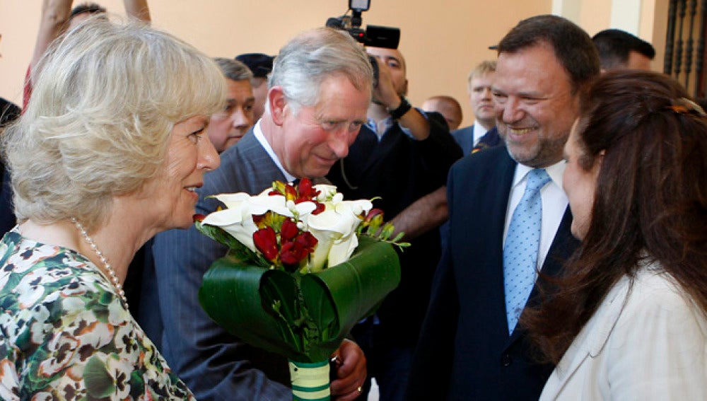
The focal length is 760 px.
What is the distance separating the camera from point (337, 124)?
2195 millimetres

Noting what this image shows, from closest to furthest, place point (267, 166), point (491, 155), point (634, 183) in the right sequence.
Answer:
point (634, 183)
point (267, 166)
point (491, 155)

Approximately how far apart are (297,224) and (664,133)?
0.76 meters

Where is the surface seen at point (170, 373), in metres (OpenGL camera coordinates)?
(-0.35, -0.33, -1.44)

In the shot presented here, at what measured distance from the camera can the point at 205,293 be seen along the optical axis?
152 centimetres

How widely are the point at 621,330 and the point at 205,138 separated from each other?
93cm

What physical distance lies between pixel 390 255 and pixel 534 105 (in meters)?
1.03

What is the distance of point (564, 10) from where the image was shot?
691 centimetres

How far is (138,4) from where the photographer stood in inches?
101

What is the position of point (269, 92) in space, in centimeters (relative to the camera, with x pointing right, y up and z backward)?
(-24, 31, -220)

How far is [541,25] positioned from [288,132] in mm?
935

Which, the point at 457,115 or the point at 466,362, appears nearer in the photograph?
the point at 466,362

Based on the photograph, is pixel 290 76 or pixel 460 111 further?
pixel 460 111

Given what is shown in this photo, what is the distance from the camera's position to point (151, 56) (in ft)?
4.81

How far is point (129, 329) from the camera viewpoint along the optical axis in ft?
4.23

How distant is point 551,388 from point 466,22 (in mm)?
6379

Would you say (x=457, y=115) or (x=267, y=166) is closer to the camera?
(x=267, y=166)

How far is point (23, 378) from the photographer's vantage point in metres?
1.17

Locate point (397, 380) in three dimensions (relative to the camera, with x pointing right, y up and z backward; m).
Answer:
(0.18, -0.75, -3.18)

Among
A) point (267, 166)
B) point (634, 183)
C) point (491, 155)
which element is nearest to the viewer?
point (634, 183)

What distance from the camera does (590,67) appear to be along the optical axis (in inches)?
97.3

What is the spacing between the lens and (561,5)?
693 centimetres

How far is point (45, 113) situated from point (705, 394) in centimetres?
132
